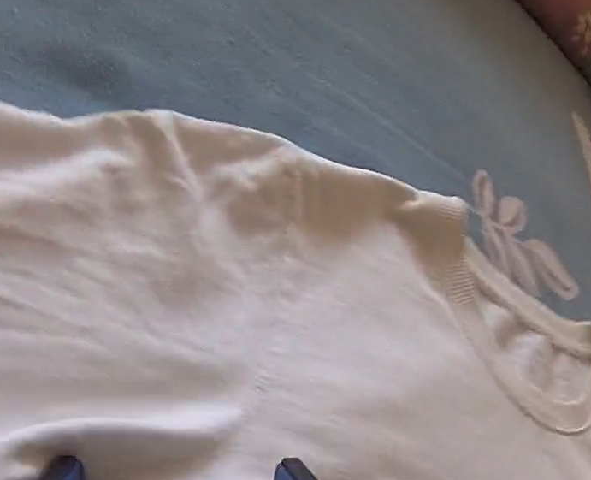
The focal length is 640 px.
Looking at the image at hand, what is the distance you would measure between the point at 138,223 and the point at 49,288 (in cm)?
4.0

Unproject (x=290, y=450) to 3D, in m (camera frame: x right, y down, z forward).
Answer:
(-0.001, 0.065, 0.190)

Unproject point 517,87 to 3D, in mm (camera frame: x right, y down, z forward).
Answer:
(199, -137, 532)

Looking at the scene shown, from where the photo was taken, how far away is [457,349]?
281 mm

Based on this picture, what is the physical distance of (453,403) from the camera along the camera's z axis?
0.859ft

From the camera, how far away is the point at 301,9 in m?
0.336

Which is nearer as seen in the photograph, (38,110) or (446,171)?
(38,110)

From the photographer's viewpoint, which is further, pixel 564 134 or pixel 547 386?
pixel 564 134

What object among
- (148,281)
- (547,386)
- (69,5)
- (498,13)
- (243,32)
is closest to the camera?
(148,281)

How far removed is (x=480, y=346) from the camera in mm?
294

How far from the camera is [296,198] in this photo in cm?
25.0

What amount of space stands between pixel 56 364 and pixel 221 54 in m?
0.163

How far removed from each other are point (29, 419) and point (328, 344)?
0.377ft

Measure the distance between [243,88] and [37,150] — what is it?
11.1cm

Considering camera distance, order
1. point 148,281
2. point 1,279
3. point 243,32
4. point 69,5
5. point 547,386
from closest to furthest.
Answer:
point 1,279, point 148,281, point 69,5, point 243,32, point 547,386

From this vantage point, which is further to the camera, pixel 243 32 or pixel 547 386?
pixel 547 386

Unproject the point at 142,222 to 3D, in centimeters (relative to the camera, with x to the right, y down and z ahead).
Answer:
(-4.7, -0.6, 19.5)

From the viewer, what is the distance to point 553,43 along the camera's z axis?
763 millimetres

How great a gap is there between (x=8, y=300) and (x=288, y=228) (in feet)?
0.381

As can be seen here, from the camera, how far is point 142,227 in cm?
19.5

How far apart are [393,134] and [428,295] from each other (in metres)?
0.095

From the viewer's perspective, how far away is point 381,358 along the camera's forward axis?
9.58 inches

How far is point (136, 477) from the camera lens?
0.151 meters
